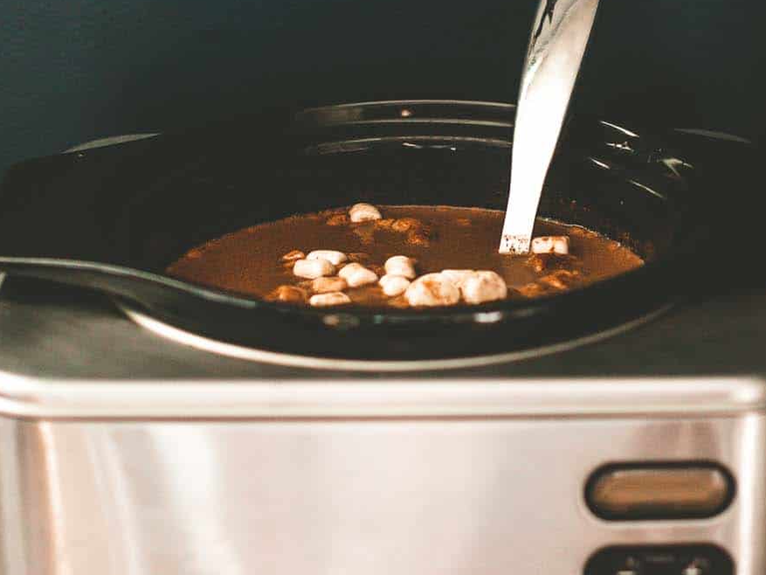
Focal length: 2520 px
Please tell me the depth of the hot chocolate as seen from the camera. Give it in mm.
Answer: 1091 millimeters.
